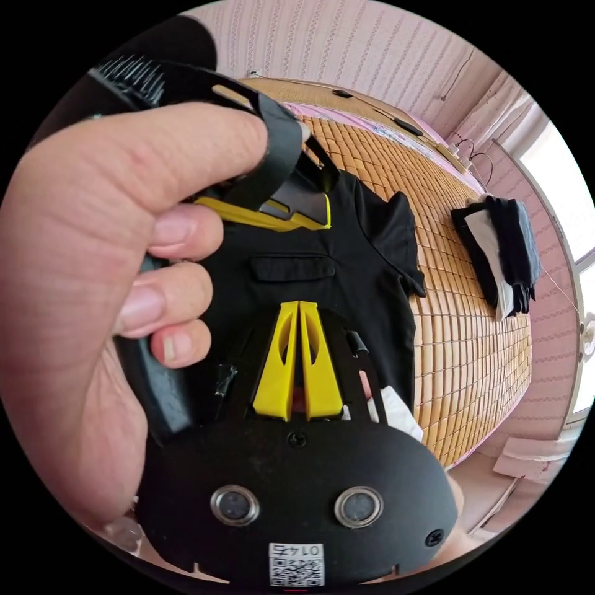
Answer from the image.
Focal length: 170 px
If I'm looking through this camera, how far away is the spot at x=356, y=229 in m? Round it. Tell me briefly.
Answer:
Close to 0.20 meters.
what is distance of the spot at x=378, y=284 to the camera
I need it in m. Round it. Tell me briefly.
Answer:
0.18 meters.
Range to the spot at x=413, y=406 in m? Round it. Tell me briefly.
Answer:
I'd estimate 0.15 meters.
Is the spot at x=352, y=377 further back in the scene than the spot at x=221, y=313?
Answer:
Nope
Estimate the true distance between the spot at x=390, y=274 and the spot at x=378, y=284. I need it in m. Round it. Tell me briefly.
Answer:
About 0.02 meters apart.
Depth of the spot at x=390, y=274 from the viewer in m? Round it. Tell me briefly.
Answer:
The camera is 0.18 meters from the spot at x=390, y=274.
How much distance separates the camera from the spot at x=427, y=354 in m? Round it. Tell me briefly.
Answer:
It's roughly 0.18 meters from the lens.
